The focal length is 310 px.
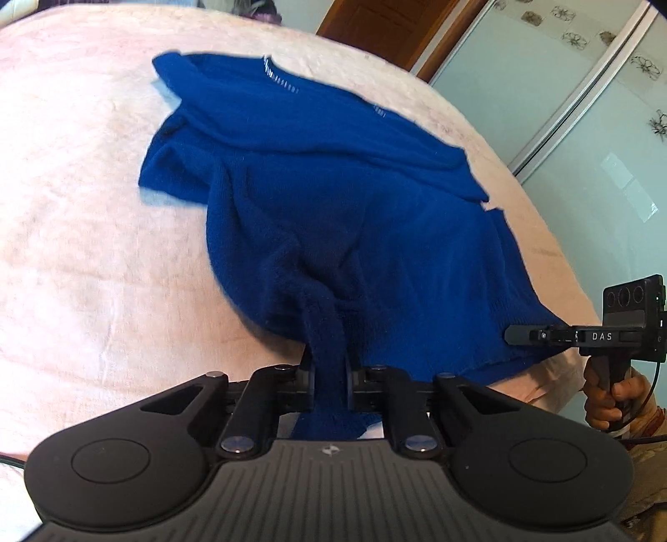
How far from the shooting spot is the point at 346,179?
0.875ft

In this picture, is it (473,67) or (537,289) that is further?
(473,67)

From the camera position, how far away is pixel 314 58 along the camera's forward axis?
504 millimetres

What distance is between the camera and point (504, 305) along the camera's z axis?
0.260 meters

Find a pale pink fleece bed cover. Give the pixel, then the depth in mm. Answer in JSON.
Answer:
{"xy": [83, 208], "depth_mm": 145}

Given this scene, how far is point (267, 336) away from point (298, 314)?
0.022 metres

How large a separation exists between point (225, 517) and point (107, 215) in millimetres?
181

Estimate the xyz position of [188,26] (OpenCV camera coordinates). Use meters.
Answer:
(-0.263, -0.465, 0.391)

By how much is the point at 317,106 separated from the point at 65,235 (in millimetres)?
308

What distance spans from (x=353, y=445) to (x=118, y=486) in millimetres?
50

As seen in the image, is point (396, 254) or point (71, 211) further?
point (396, 254)

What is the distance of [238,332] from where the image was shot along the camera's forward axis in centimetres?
15.9

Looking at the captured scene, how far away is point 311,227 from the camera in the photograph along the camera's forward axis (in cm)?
21.5

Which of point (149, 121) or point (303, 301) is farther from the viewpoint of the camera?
point (149, 121)

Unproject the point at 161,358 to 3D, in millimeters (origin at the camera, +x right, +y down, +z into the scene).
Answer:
(-81, 39, 131)

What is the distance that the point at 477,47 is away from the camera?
1043mm

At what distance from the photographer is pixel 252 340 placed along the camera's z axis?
0.524ft

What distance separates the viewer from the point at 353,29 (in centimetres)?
189.0
